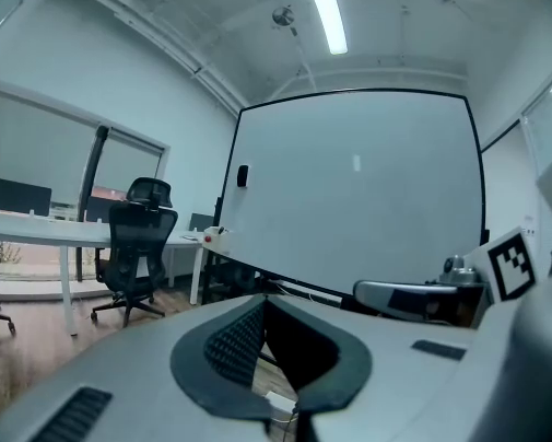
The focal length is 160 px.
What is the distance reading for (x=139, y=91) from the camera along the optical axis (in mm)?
1169

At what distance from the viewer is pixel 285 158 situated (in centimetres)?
74.0

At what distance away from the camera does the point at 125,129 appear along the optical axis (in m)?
1.200

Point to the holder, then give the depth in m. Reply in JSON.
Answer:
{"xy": [211, 234], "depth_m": 0.763}

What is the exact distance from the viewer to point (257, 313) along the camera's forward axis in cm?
9.6

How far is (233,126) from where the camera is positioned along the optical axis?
2679 millimetres

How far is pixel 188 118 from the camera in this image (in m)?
1.858

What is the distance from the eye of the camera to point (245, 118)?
34.30 inches

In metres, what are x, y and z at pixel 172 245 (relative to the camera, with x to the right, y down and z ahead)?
(-0.909, 0.225, 1.287)

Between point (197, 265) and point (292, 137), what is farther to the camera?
point (197, 265)

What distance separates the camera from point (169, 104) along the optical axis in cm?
155.9

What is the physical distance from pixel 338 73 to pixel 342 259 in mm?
3061

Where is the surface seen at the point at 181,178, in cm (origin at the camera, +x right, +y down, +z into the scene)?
(-127.8, -57.3, 200.1)

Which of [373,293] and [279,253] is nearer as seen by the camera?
[373,293]

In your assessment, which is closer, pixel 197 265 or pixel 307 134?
pixel 307 134

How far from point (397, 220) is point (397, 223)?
1.2cm

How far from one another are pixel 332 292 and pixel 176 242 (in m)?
1.328

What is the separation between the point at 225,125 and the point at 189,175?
1154 mm
